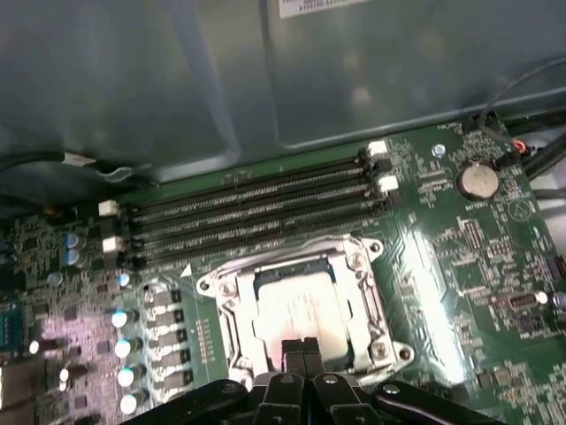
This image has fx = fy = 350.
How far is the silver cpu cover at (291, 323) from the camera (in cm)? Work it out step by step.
Actual span ≈ 8.3 cm
Edges: (224, 341), (381, 301)
Apparent span = √((381 − 224)² + (341 − 301)²) = 162 px
Depth = focal length × actual span / apparent span = 350 × 8.3 / 162 = 17.9 cm
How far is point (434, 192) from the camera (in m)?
0.198
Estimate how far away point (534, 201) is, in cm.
19.5
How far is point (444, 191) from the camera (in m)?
0.198
